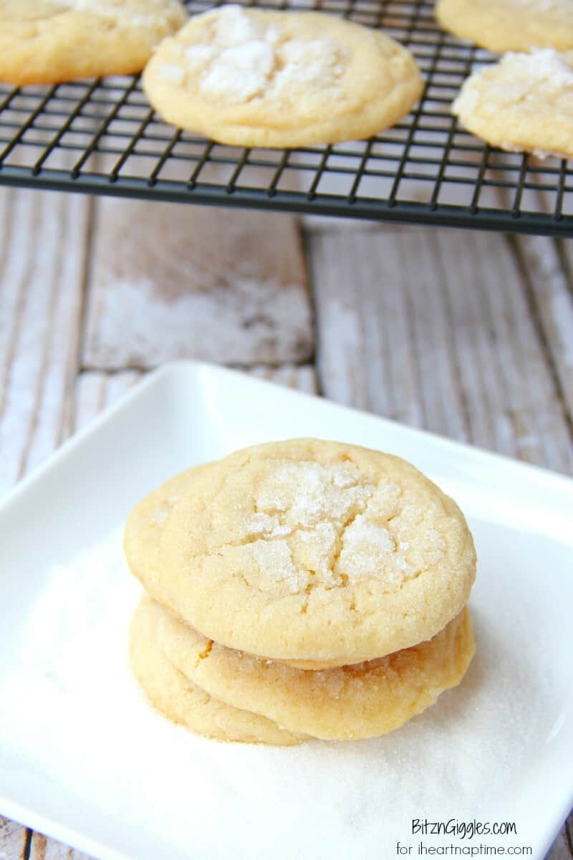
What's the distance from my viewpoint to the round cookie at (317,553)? 35.5 cm
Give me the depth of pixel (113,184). 39.4 cm
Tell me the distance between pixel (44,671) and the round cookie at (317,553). 8.3 cm
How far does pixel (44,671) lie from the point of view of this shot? 38.7 cm
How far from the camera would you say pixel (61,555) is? 42.0 cm
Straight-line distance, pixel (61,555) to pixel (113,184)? 10.3 cm
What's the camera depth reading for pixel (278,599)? 34.5 cm
